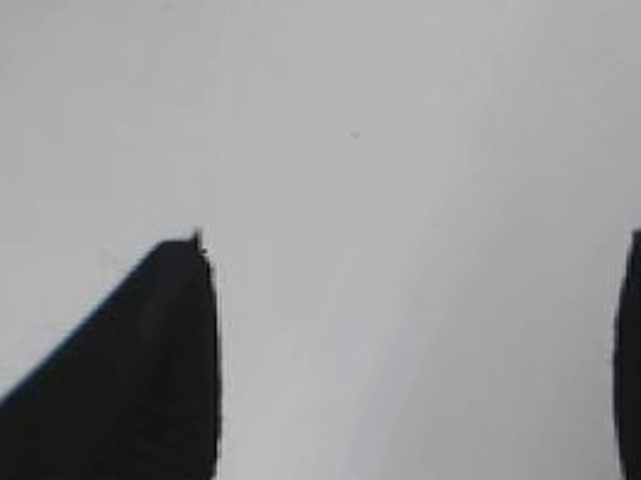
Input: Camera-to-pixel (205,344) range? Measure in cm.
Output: Around 11.5 centimetres
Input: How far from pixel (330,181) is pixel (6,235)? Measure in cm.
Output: Around 10.7 centimetres
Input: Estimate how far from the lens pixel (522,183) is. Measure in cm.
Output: Around 39.6 centimetres
